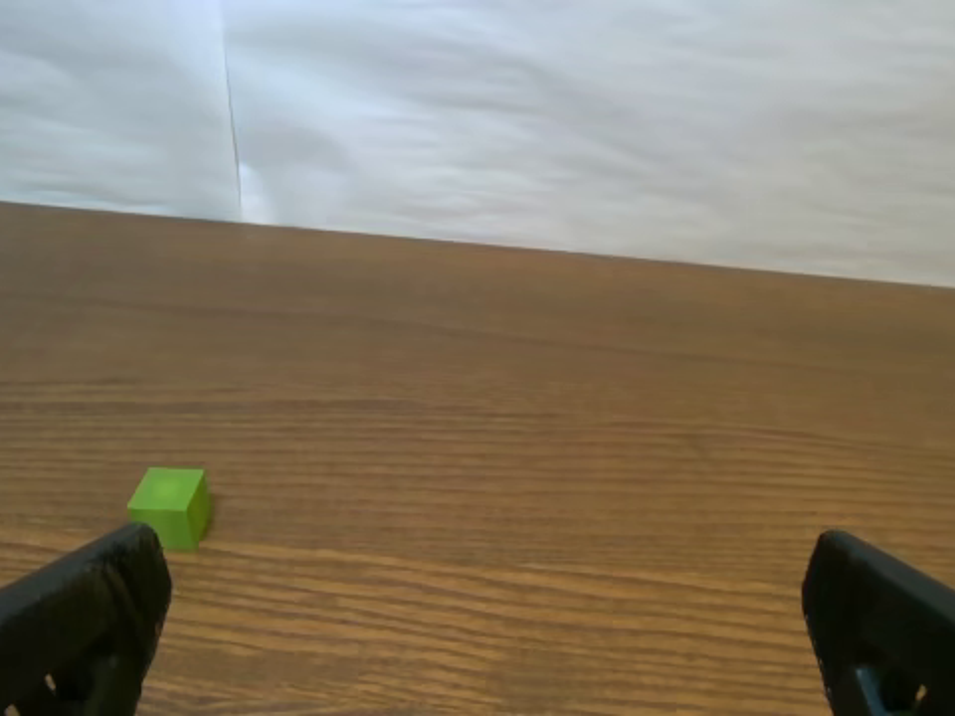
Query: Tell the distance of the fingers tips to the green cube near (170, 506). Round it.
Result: 10 inches
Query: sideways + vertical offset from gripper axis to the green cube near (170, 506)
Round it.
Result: left: 6 inches; down: 5 inches
